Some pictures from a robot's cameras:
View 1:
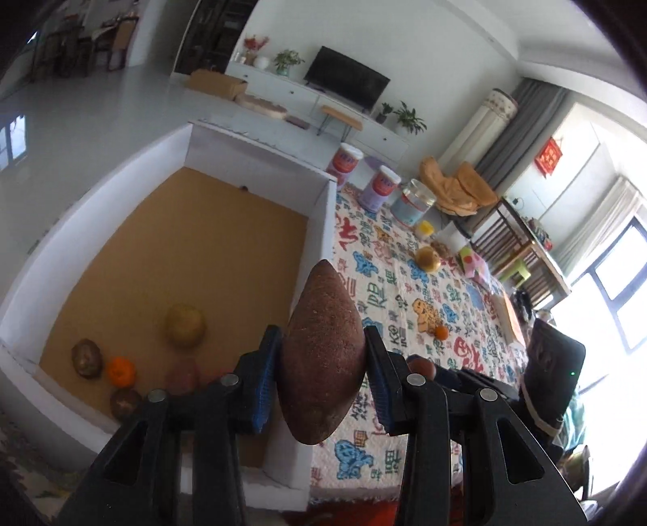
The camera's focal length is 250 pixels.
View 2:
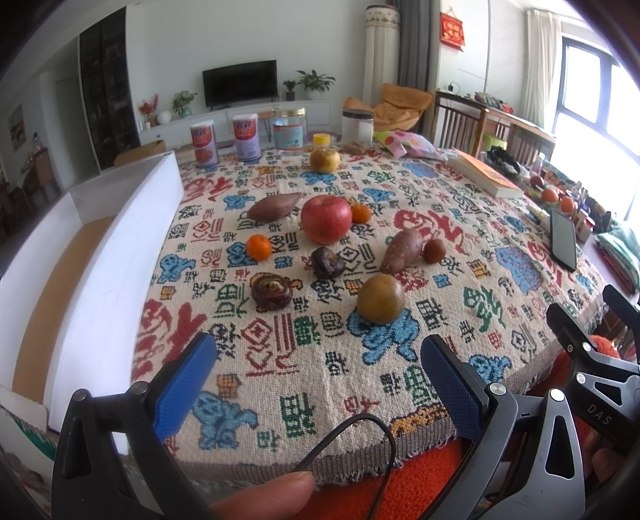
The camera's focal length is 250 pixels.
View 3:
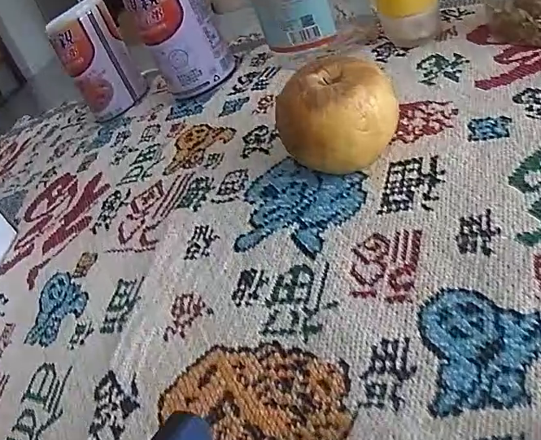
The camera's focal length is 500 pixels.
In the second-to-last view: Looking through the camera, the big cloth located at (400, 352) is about 8.4 inches away.
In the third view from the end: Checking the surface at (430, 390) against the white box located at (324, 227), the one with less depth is the surface at (430, 390).
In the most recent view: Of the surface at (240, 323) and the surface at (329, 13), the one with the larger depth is the surface at (329, 13).
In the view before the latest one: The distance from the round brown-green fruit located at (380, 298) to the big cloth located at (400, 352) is 2.2 inches.
